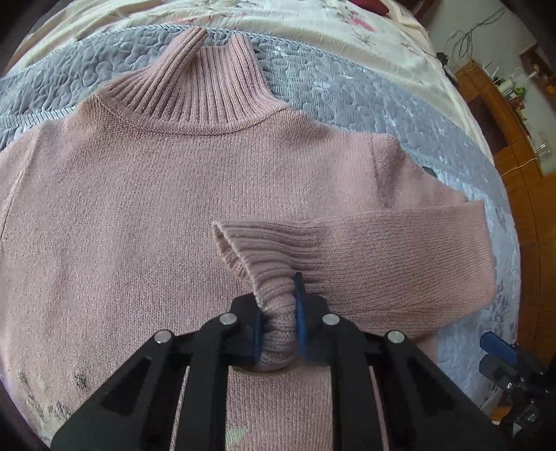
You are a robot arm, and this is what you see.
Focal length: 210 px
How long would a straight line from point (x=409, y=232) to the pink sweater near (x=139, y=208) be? Estimated: 20.6 centimeters.
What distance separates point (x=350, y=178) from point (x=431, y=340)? Approximately 16.8 centimeters.
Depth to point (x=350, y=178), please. Roughly 16.5 centimeters from the viewpoint.
